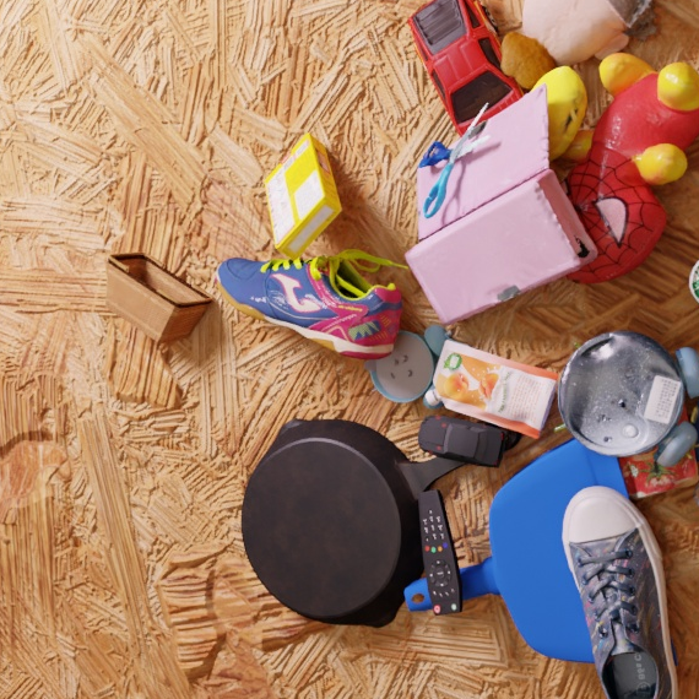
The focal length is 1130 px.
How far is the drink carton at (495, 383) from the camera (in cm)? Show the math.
Edge pixels: (434, 369), (551, 408)
Actual size across the line of sight ≈ 12.3 cm
Size in pixels = √((551 - 434)² + (408 - 369)²) = 123 px
Distance = focal length · actual size / size in pixels = 1130 · 12.3 / 123 = 113.0 cm
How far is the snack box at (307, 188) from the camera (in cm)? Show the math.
Edge pixels: (302, 135), (301, 255)
Actual size across the line of sight ≈ 12.3 cm
Size in pixels = √((302 - 301)² + (255 - 135)²) = 120 px
Distance = focal length · actual size / size in pixels = 1130 · 12.3 / 120 = 115.8 cm
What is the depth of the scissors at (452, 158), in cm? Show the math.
Edge pixels: (487, 102), (424, 218)
Actual size across the line of sight ≈ 12.7 cm
Size in pixels = √((487 - 424)² + (218 - 102)²) = 132 px
Distance = focal length · actual size / size in pixels = 1130 · 12.7 / 132 = 108.7 cm
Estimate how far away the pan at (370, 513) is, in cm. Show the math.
Edge pixels: (255, 466), (498, 464)
Actual size across the line of sight ≈ 25.7 cm
Size in pixels = √((498 - 255)² + (466 - 464)²) = 243 px
Distance = focal length · actual size / size in pixels = 1130 · 25.7 / 243 = 119.5 cm
